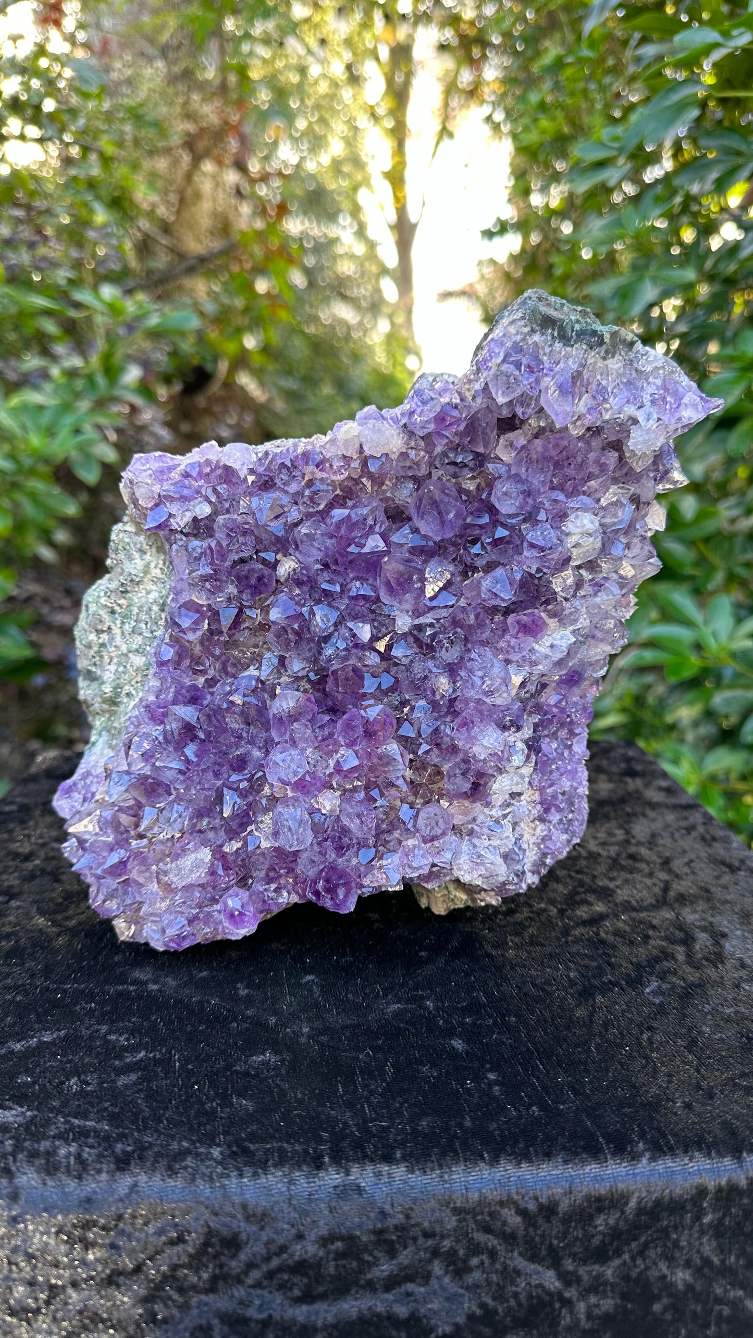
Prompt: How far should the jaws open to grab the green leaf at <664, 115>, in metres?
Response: 0.04 m

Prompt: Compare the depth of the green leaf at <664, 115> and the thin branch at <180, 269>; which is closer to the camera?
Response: the green leaf

